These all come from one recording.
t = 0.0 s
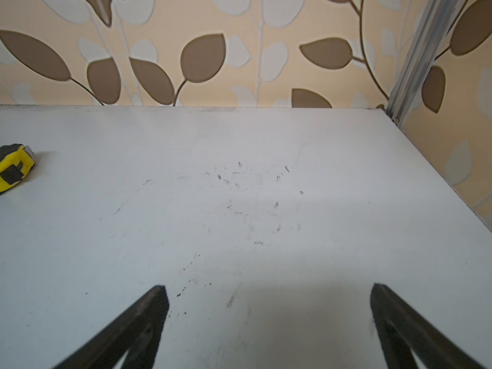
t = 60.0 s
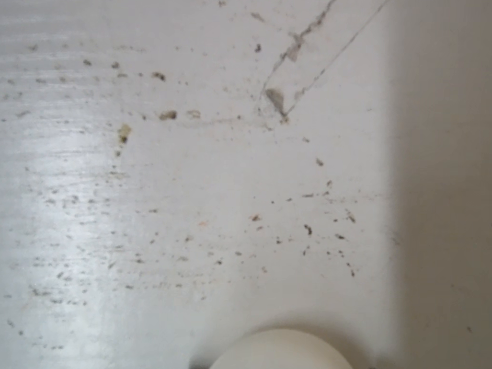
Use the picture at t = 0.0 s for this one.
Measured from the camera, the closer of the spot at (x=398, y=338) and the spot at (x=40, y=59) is the spot at (x=398, y=338).
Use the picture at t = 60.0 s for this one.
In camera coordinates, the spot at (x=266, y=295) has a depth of 3.8 inches.
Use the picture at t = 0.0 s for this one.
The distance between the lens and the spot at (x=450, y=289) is 6.8 inches.
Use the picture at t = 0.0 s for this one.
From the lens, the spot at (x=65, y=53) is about 17.9 inches away.
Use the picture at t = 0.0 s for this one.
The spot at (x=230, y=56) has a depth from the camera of 16.7 inches.
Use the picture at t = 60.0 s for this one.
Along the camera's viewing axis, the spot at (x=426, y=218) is 3.8 inches out.
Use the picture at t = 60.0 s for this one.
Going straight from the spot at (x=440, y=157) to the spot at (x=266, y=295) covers 2.7 inches.
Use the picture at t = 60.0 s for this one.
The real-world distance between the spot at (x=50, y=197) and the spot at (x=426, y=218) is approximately 4.4 inches.
